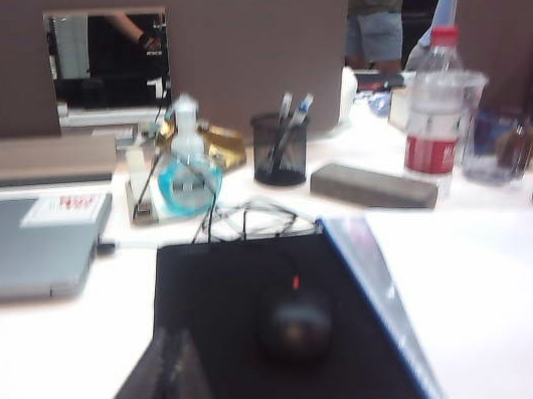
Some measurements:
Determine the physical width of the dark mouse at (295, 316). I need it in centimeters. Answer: 5.9 cm
